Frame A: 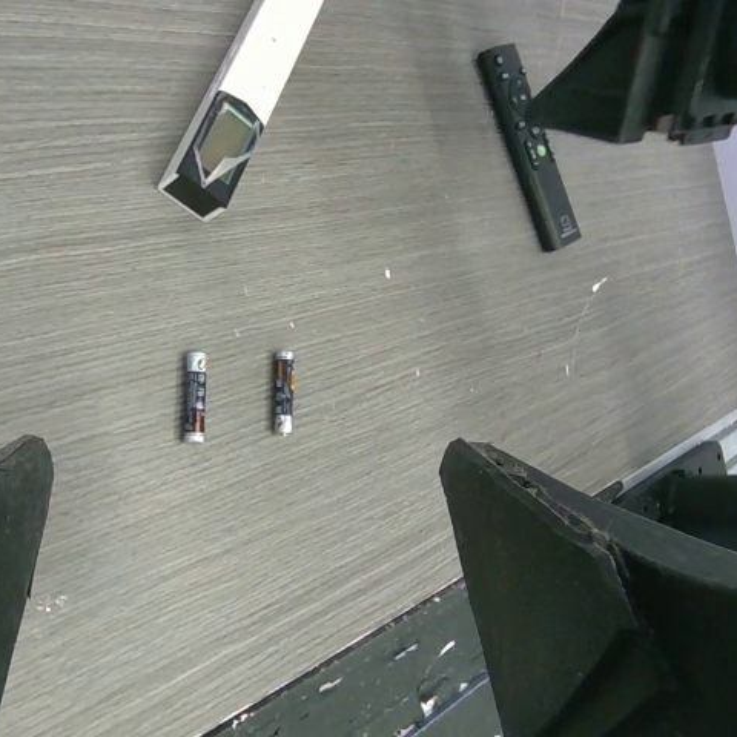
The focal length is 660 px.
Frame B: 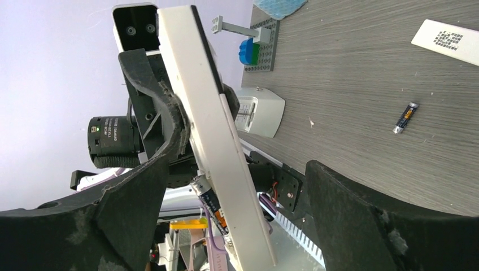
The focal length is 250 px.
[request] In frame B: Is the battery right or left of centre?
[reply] right
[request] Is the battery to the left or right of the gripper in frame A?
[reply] left
